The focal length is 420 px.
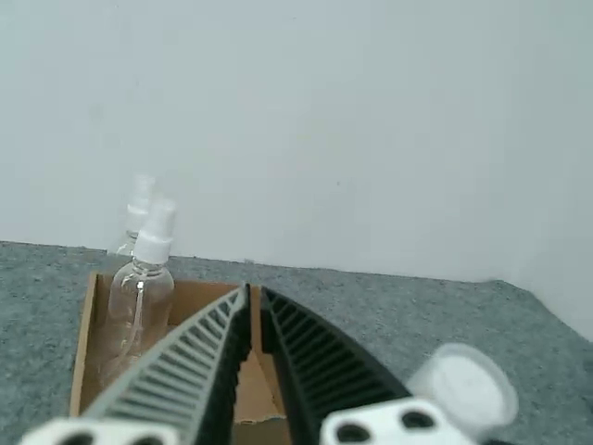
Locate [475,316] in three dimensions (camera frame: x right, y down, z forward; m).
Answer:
(0.259, 0.131, 0.599)

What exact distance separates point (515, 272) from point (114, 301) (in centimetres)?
71.4

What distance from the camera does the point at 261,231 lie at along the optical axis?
55.5 centimetres

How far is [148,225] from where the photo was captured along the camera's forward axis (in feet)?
0.880

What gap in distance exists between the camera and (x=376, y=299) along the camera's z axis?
556 mm

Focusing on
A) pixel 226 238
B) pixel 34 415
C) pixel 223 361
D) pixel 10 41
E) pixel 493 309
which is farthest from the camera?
pixel 493 309

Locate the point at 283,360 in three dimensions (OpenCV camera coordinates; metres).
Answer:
(-0.003, 0.032, 0.100)

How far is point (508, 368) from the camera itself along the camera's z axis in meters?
0.504

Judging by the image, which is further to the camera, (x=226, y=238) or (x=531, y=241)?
(x=531, y=241)

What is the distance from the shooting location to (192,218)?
1.669ft

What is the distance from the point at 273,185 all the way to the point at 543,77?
423 millimetres

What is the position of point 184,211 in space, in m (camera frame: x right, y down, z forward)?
(-0.132, -0.016, 0.501)

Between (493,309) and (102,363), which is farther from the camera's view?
(493,309)

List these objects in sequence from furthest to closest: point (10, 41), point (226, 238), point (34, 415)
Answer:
point (226, 238) → point (10, 41) → point (34, 415)

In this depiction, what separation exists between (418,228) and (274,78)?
1.117ft

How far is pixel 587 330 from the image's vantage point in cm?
64.5

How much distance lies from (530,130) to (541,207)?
164mm

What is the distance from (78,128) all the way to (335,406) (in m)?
0.422

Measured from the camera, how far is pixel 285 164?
20.48 inches

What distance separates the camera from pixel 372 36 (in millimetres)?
480

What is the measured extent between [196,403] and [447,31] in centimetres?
54.7

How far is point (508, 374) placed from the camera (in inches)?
19.44
